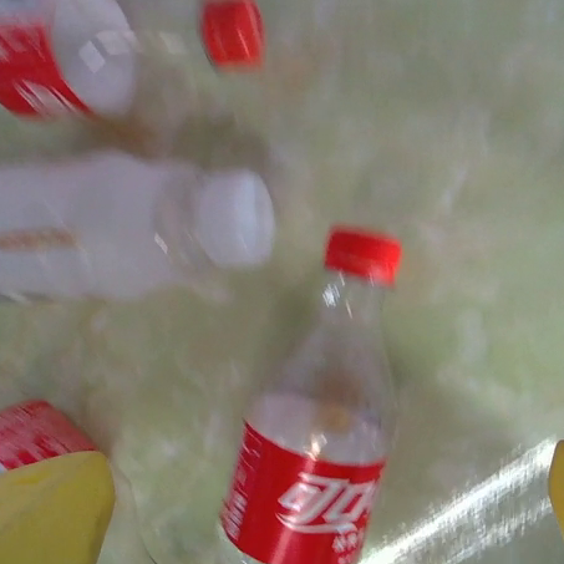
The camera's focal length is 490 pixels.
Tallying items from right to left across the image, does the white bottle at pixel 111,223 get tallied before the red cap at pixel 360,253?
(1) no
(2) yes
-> 1
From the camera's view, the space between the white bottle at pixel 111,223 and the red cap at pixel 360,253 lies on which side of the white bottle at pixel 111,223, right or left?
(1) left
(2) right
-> 2
